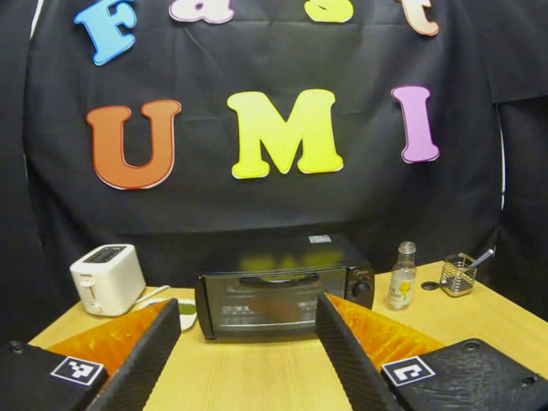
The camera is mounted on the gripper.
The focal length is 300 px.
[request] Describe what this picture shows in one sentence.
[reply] A gripper with orange and black fingers faces a light wooden table holding a white toaster, a black toaster oven, a glass bottle and a mesh holder, in front of a black cloth with colourful letters.
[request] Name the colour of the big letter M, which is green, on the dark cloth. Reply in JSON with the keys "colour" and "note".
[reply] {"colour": "yellow", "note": "The big letter M is yellow, not green."}
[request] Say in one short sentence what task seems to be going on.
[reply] The open gripper seems to be facing the toaster oven, but it isn't holding anything, so the exact task isn't clear.
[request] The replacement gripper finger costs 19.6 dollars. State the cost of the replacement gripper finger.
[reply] 19.6 dollars
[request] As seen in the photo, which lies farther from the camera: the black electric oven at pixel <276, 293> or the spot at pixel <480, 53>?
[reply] the spot at pixel <480, 53>
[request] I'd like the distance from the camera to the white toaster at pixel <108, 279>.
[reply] 58.3 centimetres
